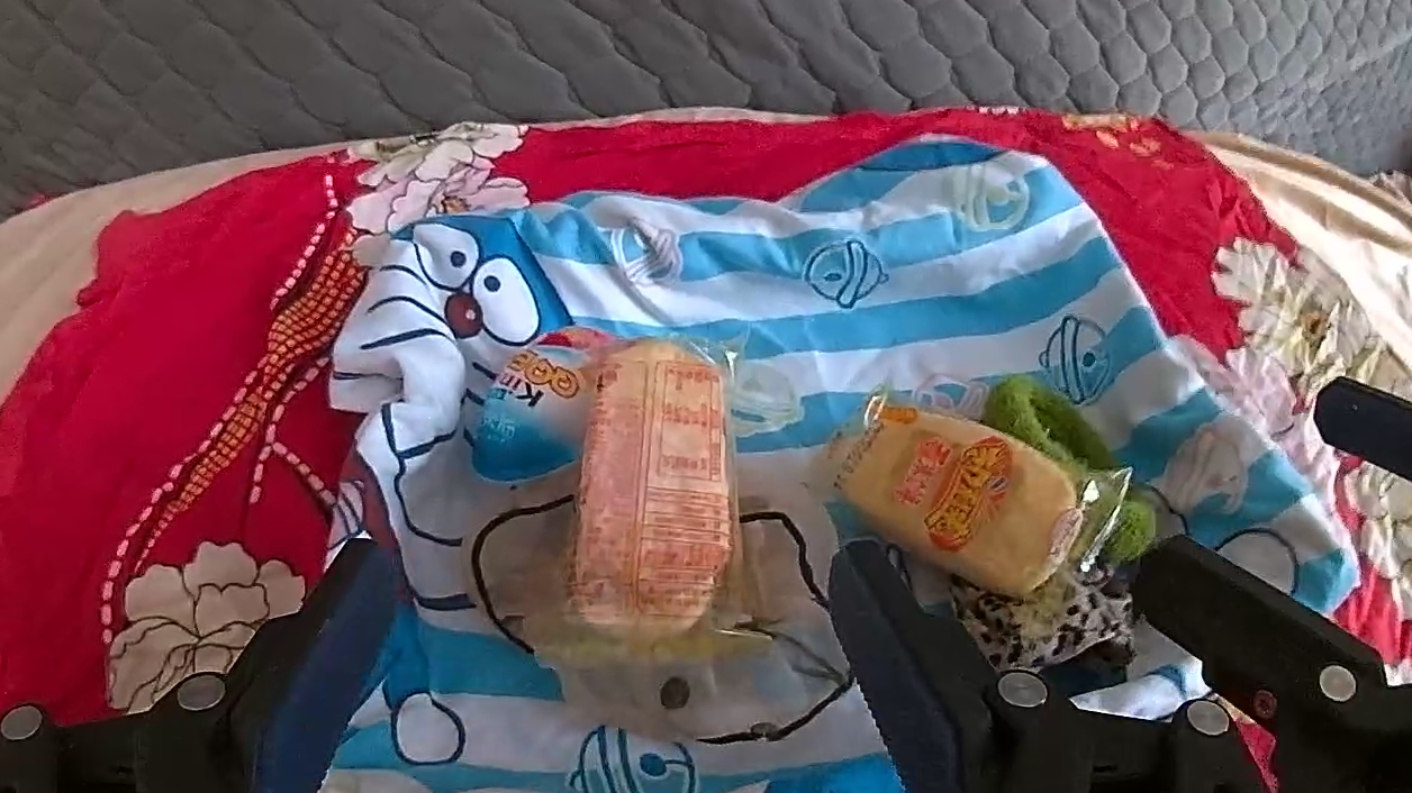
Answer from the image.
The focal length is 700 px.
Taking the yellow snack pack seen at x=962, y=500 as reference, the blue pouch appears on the left side in the photo.
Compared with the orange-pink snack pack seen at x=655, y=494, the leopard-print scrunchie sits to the right in the photo.
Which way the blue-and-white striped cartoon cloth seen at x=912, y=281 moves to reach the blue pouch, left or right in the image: left.
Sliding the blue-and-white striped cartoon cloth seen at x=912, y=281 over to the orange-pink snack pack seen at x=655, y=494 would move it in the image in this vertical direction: down.
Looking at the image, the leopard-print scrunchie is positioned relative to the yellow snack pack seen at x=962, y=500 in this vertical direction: down.
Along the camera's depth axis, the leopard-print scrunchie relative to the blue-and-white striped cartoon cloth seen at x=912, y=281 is closer.
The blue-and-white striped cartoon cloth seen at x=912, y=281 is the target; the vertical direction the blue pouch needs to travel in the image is up.
